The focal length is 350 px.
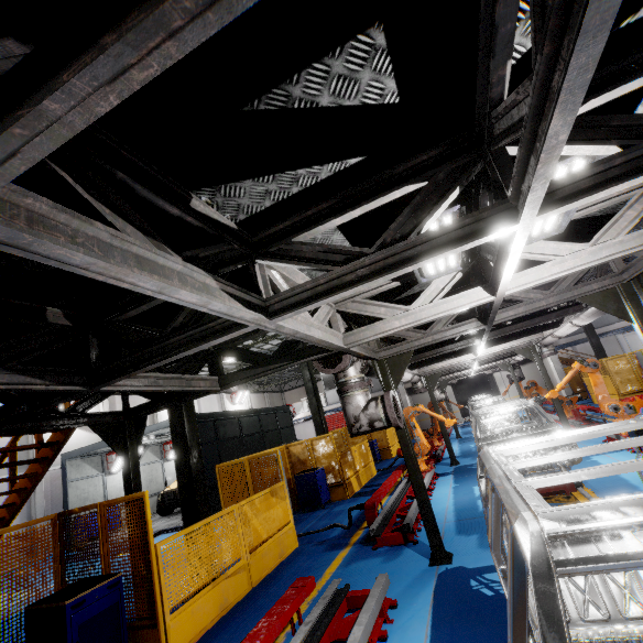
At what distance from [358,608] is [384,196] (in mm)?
5274

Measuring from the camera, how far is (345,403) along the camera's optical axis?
5.44 metres

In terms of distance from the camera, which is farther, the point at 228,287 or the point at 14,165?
the point at 228,287

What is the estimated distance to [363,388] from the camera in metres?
5.50

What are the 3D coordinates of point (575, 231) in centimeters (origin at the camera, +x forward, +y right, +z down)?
(504, 362, -127)

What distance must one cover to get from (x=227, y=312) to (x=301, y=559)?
701 centimetres

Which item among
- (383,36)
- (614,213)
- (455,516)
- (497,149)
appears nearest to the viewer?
(383,36)

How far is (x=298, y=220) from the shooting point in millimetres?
2977

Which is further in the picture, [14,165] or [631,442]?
[631,442]

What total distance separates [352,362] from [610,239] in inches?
137

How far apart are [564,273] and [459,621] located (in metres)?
4.13

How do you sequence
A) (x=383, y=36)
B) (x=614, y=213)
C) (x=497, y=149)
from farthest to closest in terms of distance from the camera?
(x=614, y=213)
(x=497, y=149)
(x=383, y=36)

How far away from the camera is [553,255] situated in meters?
3.97

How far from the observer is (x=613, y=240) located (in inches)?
149

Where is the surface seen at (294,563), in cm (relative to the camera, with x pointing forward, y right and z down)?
(719, -55, 504)

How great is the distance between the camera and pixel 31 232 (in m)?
1.32

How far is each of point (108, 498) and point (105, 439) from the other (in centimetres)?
1736

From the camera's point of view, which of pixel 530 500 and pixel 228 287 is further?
pixel 228 287

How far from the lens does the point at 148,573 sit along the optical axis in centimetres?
500

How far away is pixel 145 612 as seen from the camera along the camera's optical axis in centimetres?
490

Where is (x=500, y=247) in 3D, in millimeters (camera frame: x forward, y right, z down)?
(3062, 1554, -638)

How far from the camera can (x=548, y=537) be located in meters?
1.43

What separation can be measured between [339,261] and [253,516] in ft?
21.5
